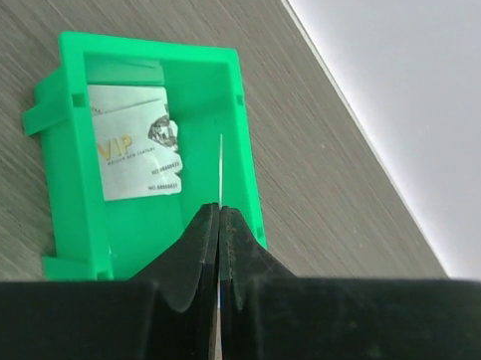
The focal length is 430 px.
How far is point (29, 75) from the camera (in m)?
0.28
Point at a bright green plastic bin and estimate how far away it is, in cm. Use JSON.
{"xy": [97, 232], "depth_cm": 21.3}
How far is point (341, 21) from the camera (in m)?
0.47
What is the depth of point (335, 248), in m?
0.47
